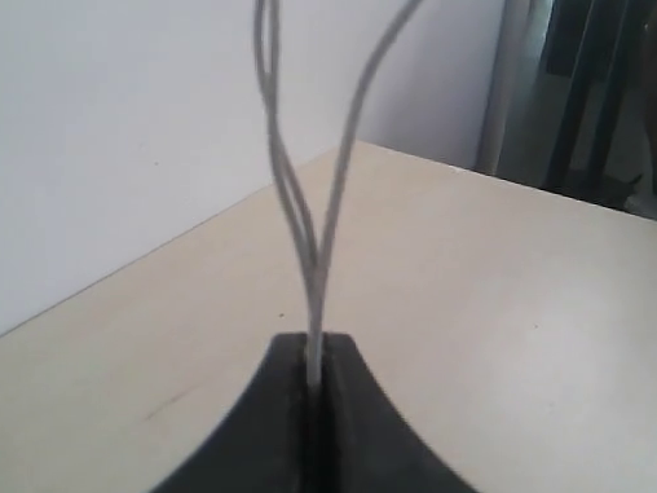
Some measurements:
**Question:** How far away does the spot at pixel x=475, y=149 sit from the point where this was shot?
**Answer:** Estimated at 124.0 cm.

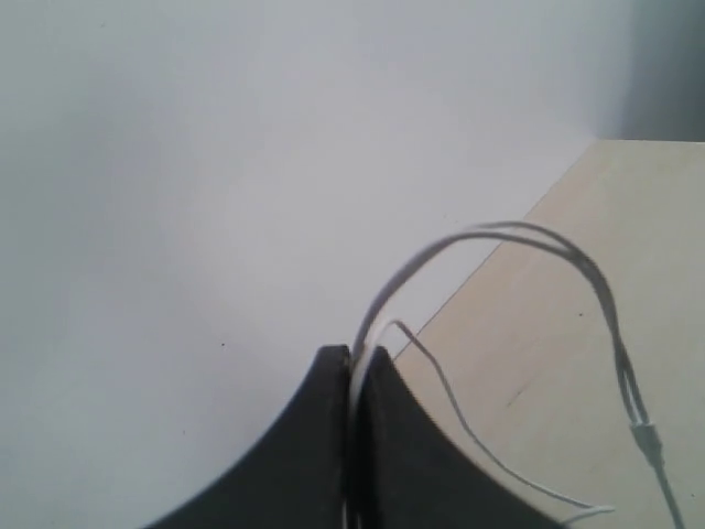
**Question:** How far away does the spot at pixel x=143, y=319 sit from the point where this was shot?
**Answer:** Estimated at 39.4 cm.

